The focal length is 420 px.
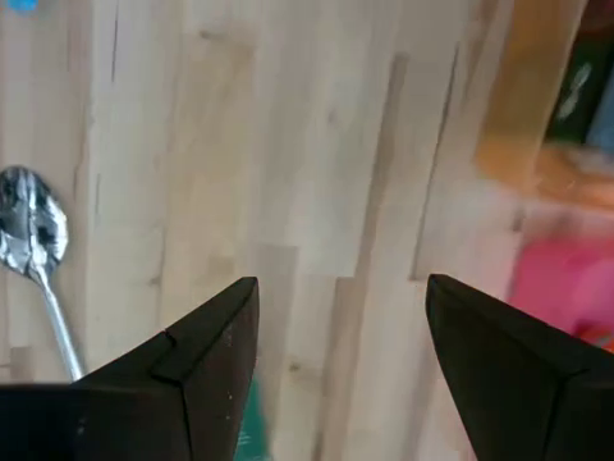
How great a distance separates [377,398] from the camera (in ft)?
1.111

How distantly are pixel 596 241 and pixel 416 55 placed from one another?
0.221m

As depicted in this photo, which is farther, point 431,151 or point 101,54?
point 431,151

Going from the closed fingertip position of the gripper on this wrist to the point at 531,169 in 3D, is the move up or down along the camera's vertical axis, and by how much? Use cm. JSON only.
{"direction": "up", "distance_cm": 5.3}

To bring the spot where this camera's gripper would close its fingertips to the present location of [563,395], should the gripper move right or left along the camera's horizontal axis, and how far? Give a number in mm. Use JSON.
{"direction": "right", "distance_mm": 24}

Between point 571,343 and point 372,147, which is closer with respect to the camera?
point 571,343

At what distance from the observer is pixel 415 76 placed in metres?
0.276

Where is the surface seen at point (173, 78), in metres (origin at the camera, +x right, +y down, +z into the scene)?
(-0.079, -0.090, 0.247)

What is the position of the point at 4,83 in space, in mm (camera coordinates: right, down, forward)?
(-168, -81, 231)

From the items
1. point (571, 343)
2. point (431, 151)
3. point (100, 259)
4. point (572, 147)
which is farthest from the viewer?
point (431, 151)

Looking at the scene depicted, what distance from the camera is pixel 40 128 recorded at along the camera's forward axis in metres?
0.240

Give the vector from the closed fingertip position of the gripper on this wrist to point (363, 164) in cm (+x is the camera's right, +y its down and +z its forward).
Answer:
(2.7, -6.3, 17.5)

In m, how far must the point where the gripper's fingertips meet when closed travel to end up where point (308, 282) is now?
0.192

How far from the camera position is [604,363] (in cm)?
6.2

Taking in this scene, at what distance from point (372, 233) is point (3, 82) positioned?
24.2 centimetres

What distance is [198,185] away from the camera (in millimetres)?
266

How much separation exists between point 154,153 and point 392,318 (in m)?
0.207

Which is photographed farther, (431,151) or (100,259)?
(431,151)

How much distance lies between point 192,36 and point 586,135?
8.97 inches

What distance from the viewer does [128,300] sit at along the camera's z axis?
277 millimetres

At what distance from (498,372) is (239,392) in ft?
0.167

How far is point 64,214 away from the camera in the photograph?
0.254m

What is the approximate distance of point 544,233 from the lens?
0.329m

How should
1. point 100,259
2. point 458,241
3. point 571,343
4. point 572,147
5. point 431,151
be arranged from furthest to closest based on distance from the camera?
point 458,241
point 431,151
point 100,259
point 572,147
point 571,343

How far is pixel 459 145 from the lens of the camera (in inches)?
11.60

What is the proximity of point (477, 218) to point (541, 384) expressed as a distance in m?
0.270

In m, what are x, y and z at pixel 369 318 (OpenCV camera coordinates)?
(0.047, 0.067, 0.317)
